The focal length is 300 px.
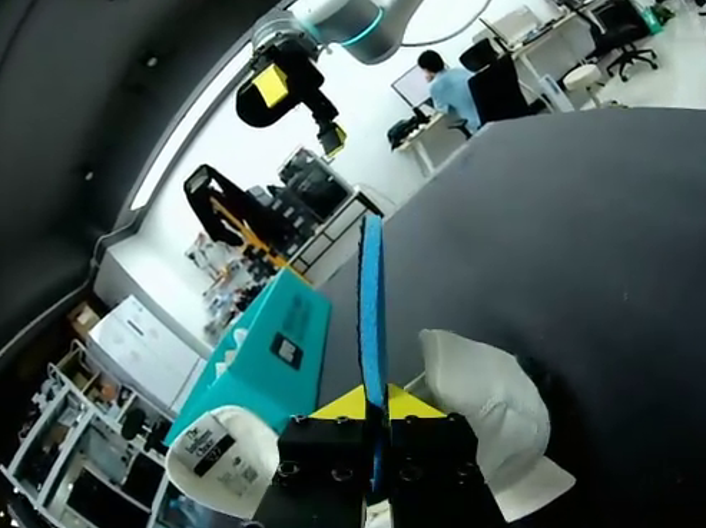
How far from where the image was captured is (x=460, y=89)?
178.6 centimetres

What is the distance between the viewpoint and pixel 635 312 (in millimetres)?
138

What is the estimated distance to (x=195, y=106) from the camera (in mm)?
2382

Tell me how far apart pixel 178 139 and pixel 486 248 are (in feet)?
10.602

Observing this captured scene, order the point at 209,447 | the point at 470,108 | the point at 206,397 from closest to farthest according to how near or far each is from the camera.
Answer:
the point at 209,447 → the point at 206,397 → the point at 470,108

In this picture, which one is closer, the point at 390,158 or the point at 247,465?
the point at 247,465

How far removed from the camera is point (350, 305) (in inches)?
23.52

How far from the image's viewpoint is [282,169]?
8.922 ft

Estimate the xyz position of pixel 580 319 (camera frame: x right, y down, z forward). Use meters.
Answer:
(0.170, 0.042, 0.178)

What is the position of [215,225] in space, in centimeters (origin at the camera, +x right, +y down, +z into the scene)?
(-114.2, -32.1, 231.7)

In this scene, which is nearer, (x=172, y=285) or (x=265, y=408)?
(x=265, y=408)

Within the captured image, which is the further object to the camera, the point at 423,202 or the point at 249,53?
the point at 249,53

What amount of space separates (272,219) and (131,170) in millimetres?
1892

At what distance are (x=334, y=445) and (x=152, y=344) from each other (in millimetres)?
3228

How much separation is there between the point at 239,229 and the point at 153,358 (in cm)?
154.5

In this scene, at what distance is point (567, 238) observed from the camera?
0.246m

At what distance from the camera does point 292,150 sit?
2861 mm

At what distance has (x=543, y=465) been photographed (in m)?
0.107

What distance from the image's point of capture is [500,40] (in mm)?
2252

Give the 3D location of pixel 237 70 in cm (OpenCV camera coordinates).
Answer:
(-120.0, -192.3, 242.3)

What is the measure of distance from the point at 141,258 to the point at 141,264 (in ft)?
0.329

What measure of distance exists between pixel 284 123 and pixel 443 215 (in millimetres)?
2725

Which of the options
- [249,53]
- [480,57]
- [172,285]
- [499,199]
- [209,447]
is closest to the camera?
[209,447]
